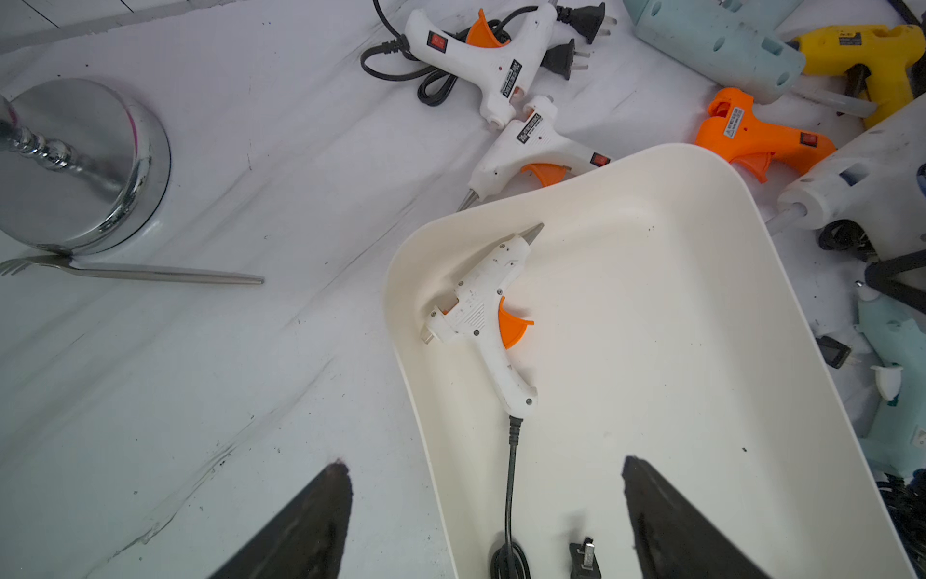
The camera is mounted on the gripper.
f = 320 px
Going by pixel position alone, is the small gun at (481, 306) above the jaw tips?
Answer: yes
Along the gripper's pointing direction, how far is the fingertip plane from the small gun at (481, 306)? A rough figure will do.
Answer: 6 inches
